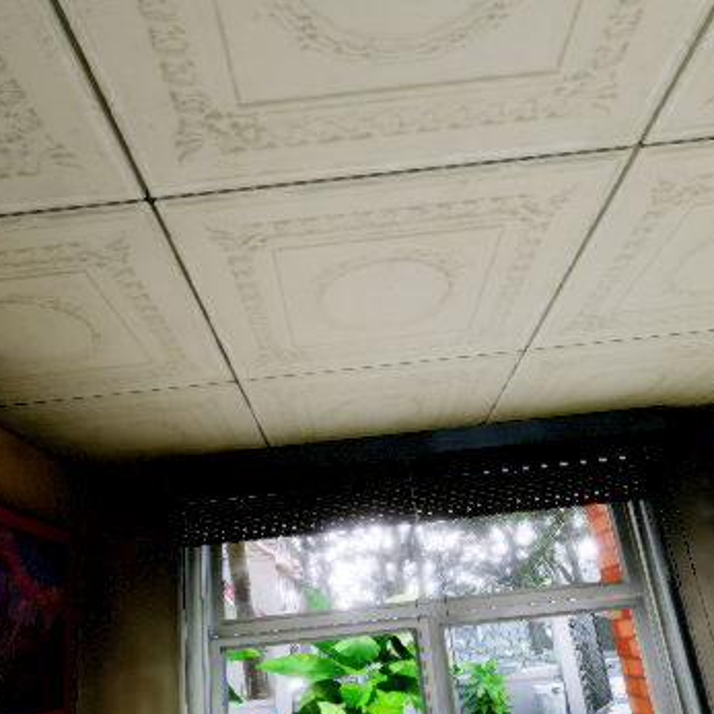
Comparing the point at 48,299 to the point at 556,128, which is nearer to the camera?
the point at 556,128

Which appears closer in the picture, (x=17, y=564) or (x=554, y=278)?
(x=554, y=278)

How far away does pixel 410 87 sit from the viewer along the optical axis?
3.89ft

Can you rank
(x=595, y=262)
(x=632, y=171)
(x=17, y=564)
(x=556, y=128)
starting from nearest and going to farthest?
(x=556, y=128)
(x=632, y=171)
(x=595, y=262)
(x=17, y=564)

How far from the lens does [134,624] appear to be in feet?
9.24

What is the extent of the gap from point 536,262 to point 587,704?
15966 mm

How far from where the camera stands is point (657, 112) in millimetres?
1330

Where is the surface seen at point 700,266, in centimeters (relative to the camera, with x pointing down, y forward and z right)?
(-24, 190, 95)

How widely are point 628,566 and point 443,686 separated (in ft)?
3.26

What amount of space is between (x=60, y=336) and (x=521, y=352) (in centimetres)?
149

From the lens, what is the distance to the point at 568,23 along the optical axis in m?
1.11

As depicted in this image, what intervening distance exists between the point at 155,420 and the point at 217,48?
1742 millimetres

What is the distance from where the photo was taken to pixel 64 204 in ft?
4.41

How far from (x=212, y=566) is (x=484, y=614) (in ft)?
4.10

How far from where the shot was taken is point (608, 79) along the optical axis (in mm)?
1228

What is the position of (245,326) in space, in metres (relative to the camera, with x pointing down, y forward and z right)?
(-0.08, 1.91, -0.33)

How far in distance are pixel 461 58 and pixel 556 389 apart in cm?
182

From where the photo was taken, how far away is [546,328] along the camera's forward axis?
2163 millimetres

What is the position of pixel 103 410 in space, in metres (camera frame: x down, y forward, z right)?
(0.20, 2.38, -0.94)

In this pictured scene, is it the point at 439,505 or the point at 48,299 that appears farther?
the point at 439,505

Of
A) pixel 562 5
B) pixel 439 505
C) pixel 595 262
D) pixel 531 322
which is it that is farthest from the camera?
pixel 439 505

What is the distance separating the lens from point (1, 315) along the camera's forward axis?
170cm

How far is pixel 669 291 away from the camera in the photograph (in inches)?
79.6
